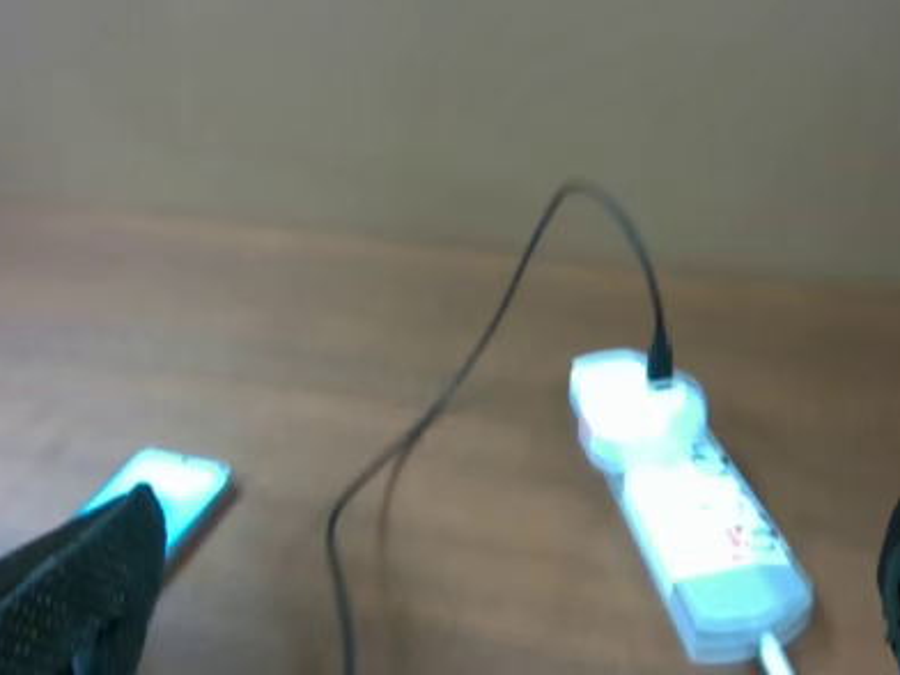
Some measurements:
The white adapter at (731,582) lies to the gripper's right.
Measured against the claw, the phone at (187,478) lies left.
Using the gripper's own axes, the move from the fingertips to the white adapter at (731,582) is 9.8 cm to the right, 21.5 cm down and 18.6 cm forward.
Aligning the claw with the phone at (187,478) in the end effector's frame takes 19.8 cm to the left and 22.5 cm down.
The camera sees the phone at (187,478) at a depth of 43.3 cm.
